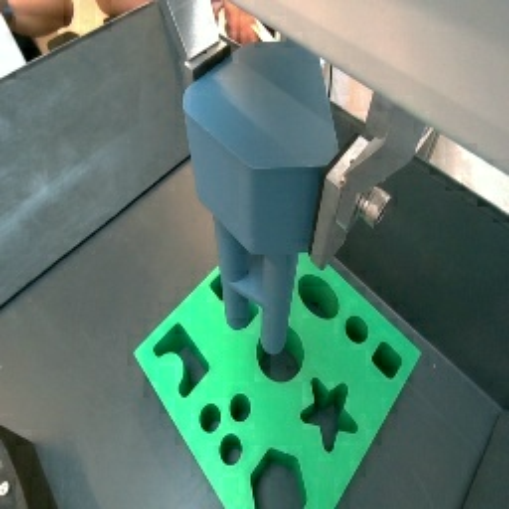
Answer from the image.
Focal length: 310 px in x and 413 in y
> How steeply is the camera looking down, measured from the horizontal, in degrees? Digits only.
53
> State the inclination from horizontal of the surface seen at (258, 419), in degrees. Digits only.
0
